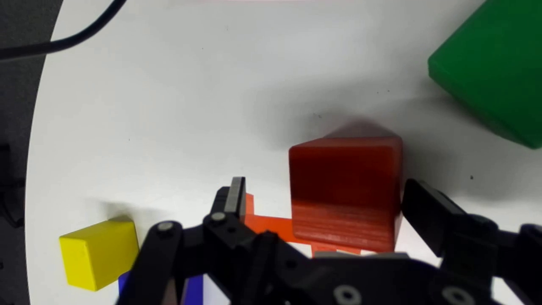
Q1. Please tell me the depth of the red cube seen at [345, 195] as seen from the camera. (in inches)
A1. It's 5.6 inches away.

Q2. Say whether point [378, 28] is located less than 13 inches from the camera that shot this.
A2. yes

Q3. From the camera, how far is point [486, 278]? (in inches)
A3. Around 3.1 inches.

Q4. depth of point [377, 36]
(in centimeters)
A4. Its depth is about 16.7 centimeters.

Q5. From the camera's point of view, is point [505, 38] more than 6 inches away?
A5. no

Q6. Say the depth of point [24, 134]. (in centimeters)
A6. Looks like 198.3 centimeters.

